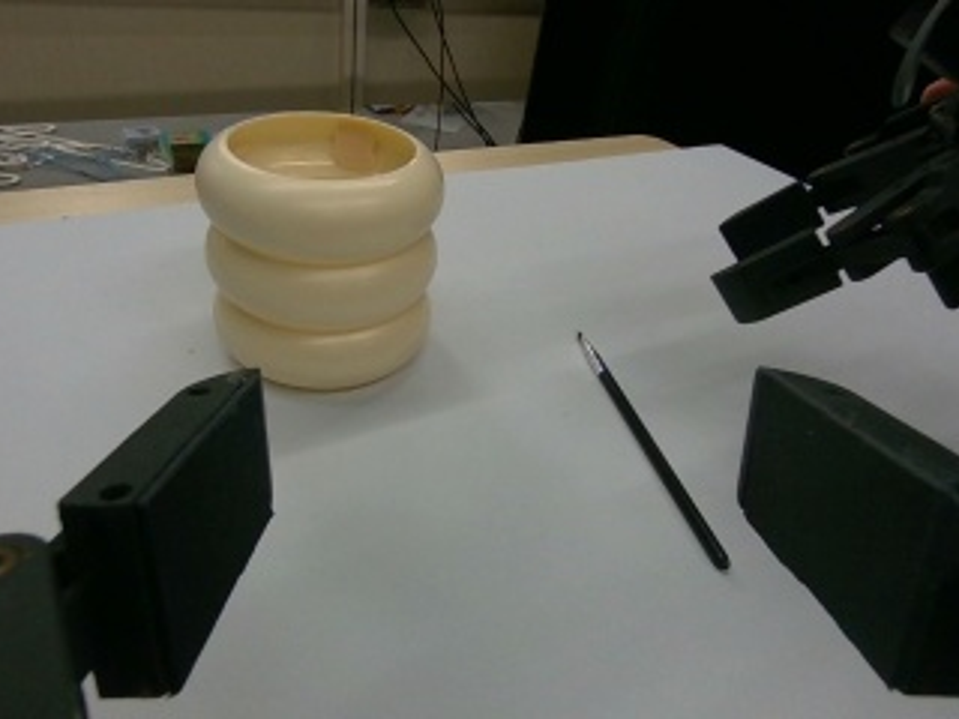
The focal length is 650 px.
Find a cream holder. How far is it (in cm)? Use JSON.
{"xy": [370, 202], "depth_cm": 24.8}
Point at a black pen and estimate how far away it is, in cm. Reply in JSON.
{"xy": [651, 450], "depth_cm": 28.9}
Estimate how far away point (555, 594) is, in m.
0.228
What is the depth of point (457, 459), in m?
0.275
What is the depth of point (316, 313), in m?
0.263
